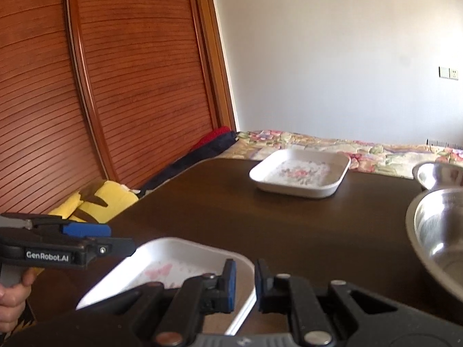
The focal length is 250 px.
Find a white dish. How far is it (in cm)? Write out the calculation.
Position in the image: (301, 172)
Edges: (253, 168), (343, 177)
Span in pixels = √((343 - 253)² + (177 - 168)²) = 90 px
True span ≈ 15.2 cm
Depth = focal length · true span / span in pixels = 250 · 15.2 / 90 = 42.2 cm
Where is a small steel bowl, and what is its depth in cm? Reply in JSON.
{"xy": [432, 174], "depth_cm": 30.1}
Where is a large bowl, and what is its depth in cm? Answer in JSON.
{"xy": [461, 231], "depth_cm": 20.8}
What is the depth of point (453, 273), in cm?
18.4
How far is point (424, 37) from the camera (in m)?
1.194
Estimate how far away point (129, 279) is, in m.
0.246
